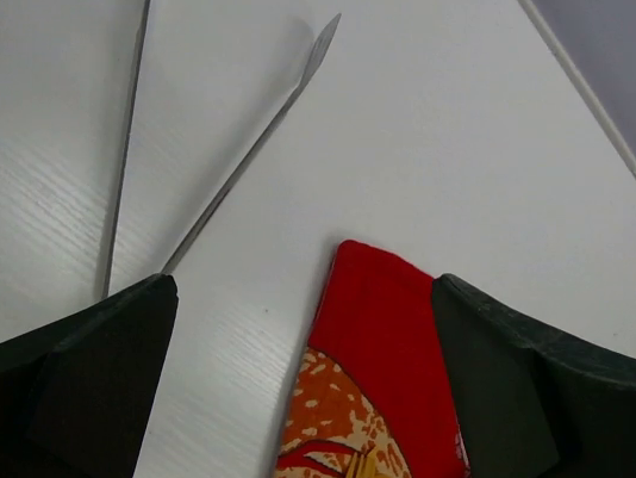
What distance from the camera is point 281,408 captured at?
0.319m

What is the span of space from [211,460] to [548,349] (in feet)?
0.870

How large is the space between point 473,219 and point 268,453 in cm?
26.5

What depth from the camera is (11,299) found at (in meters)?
0.249

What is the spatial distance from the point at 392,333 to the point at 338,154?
0.145 metres

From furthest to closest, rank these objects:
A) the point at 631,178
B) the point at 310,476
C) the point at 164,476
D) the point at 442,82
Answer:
the point at 631,178 → the point at 442,82 → the point at 310,476 → the point at 164,476

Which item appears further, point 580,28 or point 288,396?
point 580,28

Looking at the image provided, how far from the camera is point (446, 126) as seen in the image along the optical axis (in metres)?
0.423

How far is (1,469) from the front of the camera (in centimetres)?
7.1

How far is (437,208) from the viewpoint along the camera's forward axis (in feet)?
1.336

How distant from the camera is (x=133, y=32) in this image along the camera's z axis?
0.291 metres

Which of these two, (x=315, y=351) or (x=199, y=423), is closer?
(x=199, y=423)

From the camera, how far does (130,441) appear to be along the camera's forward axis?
0.381 ft

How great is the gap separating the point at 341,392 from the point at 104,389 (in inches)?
9.99

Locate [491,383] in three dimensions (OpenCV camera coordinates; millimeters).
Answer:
(37, 31, 100)

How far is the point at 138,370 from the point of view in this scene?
0.395 feet

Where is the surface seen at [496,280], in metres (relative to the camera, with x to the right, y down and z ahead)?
(0.167, 0.039, 0.436)

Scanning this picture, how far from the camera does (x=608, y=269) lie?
0.532 metres

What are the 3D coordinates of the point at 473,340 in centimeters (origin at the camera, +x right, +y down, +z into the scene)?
(3.7, 2.4, 11.1)

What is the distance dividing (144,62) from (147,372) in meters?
0.232

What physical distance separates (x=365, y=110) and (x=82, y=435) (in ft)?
1.082

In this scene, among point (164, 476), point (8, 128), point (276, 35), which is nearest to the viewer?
point (8, 128)

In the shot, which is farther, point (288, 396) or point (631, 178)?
point (631, 178)
